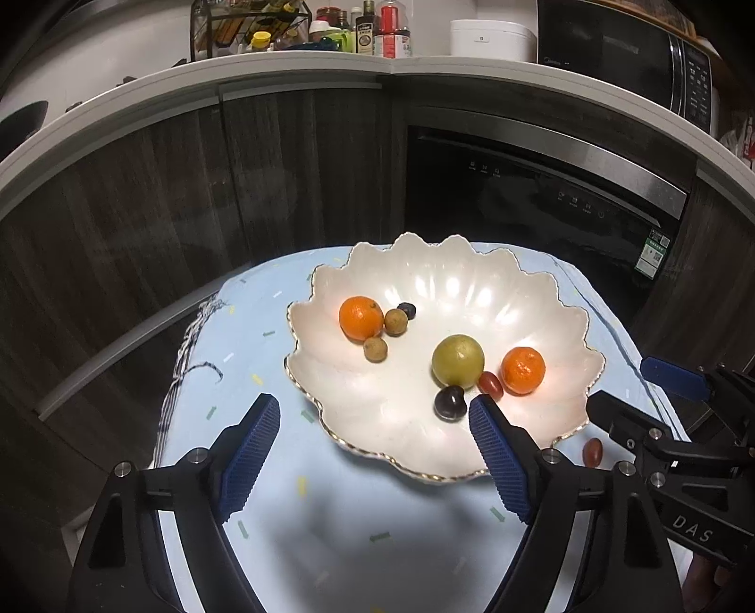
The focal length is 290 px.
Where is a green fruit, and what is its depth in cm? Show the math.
Pixel: (457, 358)
Endpoints: (454, 384), (462, 334)
Size in pixels = √((462 − 454)² + (384 − 334)²) = 51 px
Actual size ≈ 4.3 cm
Depth = focal length × actual size / size in pixels = 290 × 4.3 / 51 = 24.5 cm
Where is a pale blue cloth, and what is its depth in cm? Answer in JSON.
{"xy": [305, 550], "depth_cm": 15.7}
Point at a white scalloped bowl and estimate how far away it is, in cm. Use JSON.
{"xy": [376, 409], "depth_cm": 23.9}
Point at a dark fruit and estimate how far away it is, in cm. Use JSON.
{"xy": [449, 401], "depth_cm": 22.2}
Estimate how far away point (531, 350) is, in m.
0.240
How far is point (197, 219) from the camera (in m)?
0.392
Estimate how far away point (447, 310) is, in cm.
32.9
